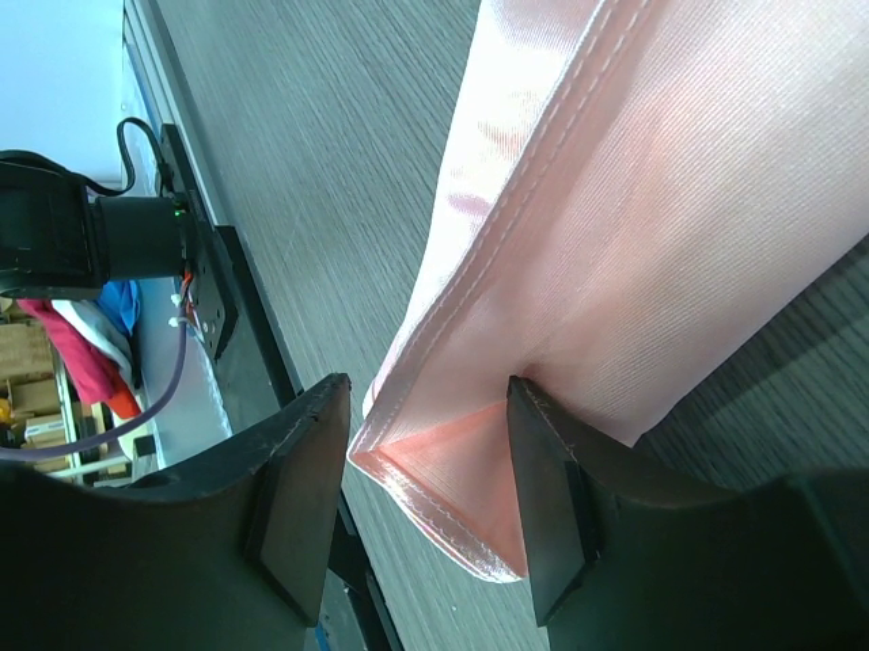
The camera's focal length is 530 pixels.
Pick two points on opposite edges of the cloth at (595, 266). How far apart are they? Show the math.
Actual size ≈ 8.4 cm
Endpoints: (432, 218), (771, 318)
Apparent size = sqrt((771 - 432)^2 + (318 - 218)^2) = 353 px
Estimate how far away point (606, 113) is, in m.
0.098
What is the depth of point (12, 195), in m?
0.318
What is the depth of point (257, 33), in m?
0.280
